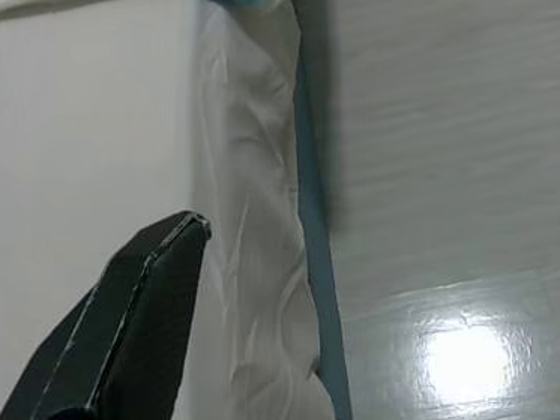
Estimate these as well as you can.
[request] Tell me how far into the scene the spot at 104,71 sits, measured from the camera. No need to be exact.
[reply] Close to 0.56 m.
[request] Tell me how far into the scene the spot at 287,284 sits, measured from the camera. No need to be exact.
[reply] Close to 0.63 m.
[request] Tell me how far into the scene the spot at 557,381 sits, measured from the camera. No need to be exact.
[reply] Close to 0.78 m.
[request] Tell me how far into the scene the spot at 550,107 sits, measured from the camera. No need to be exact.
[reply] Close to 0.96 m.
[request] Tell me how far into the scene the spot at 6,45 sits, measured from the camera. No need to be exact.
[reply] Close to 0.62 m.
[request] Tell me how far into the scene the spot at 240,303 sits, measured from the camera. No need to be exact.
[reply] Close to 0.51 m.
